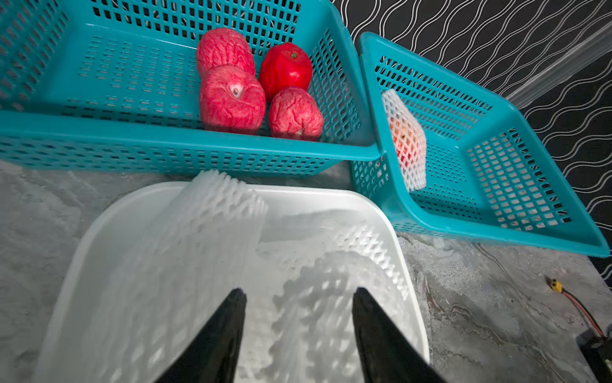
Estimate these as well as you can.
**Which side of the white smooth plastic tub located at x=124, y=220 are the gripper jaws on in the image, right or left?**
Right

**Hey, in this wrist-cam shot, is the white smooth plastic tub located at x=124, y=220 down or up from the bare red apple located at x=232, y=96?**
Down

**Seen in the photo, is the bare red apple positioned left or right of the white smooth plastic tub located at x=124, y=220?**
Right

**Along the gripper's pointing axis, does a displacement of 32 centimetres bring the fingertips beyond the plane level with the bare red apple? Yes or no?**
Yes

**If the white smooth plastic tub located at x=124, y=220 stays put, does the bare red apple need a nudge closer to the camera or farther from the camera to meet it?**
Closer

